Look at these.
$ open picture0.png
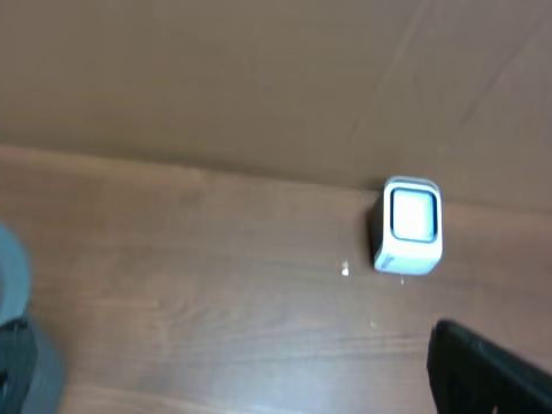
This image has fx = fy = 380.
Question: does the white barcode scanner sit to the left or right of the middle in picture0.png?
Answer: right

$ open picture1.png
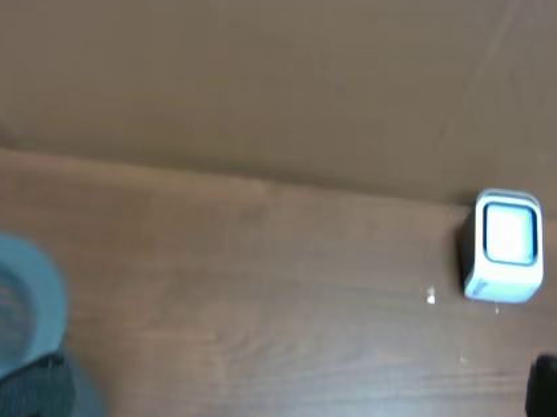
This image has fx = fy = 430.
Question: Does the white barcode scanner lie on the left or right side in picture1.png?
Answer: right

